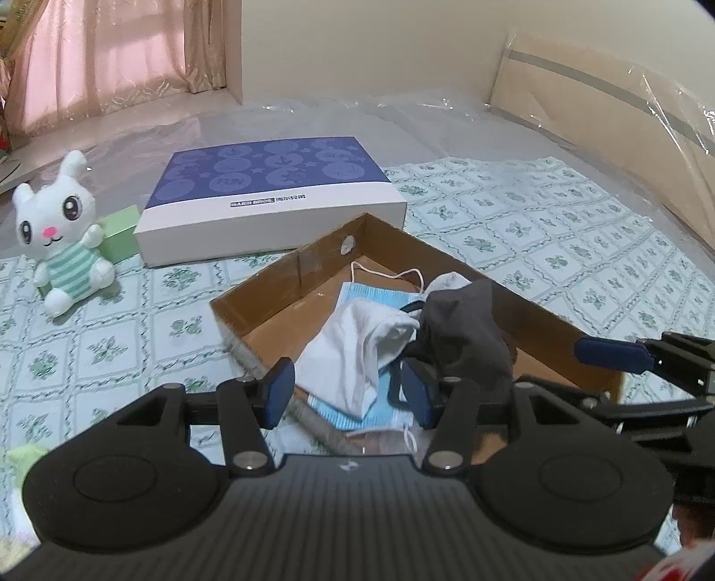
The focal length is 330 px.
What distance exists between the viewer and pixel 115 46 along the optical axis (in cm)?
107.6

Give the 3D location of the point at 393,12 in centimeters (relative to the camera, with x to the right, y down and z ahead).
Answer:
(17.6, -106.5, 98.5)

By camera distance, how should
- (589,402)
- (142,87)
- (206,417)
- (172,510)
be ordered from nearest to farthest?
(172,510), (206,417), (589,402), (142,87)

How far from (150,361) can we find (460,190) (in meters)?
0.561

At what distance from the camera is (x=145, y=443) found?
0.189 ft

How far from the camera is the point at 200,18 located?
116.5cm

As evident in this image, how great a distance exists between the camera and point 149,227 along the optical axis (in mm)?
359

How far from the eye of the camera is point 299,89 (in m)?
1.082

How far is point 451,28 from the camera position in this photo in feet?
3.622

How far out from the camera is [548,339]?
29.2cm

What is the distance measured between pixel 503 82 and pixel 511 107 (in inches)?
5.84

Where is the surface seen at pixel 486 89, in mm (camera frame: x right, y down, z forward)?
(703, -984, 1383)

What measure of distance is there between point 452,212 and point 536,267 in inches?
6.49

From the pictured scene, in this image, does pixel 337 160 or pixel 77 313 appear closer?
pixel 77 313

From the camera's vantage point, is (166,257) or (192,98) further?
(192,98)

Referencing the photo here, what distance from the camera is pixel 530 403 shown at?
0.077 metres

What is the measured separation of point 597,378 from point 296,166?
0.489 metres

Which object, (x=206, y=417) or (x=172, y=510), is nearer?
(x=172, y=510)

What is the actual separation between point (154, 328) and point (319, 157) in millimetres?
359

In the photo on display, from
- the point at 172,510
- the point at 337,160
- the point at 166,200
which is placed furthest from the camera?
the point at 337,160

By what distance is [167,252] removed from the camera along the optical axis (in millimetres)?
381

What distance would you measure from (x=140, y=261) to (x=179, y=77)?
158.8 centimetres

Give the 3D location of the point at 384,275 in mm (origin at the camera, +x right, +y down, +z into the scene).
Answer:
(43, -10, 397)
